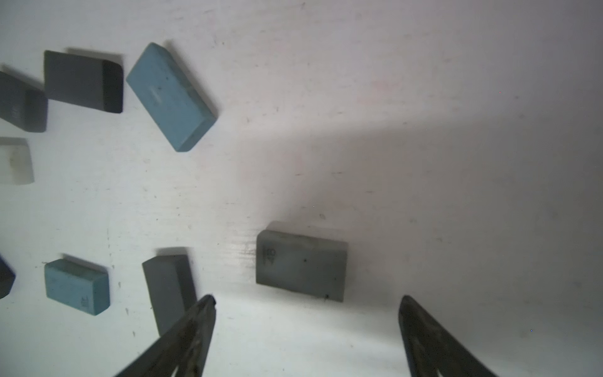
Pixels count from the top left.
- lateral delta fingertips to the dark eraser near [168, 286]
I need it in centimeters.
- Best guess: 7.8 centimeters to the left.
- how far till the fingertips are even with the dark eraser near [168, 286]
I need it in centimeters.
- 2.1 centimeters along the approach axis.
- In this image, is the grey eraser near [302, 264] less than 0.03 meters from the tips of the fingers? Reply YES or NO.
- YES
